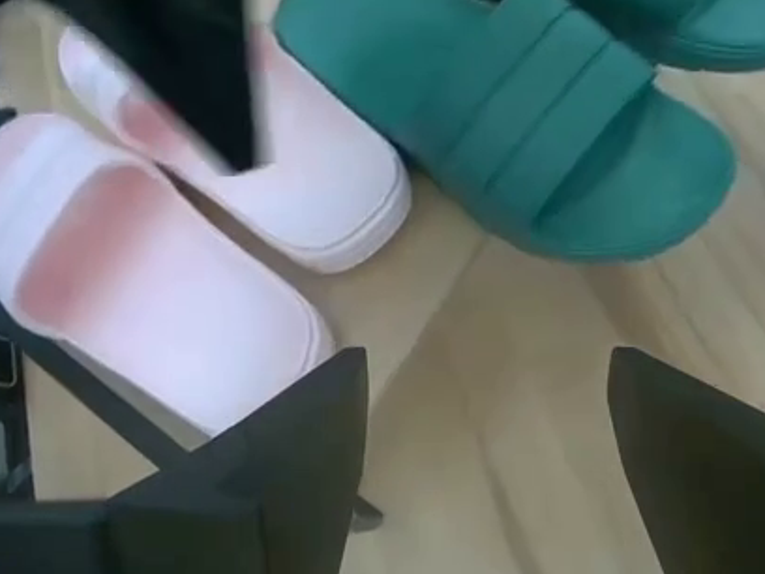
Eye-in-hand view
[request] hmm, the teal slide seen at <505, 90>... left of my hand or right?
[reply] Right for the teal slide seen at <505, 90>.
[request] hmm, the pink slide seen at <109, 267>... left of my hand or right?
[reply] Left for the pink slide seen at <109, 267>.
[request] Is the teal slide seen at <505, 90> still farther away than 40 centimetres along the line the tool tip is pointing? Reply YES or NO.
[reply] NO
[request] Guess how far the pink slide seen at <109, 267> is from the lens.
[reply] I'd estimate 30.1 centimetres.
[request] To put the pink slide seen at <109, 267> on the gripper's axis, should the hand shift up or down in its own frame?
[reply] The gripper should go down.
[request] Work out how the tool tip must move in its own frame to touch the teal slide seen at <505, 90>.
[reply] Shift 1.8 centimetres right, 3.3 centimetres up and 18.1 centimetres forward.
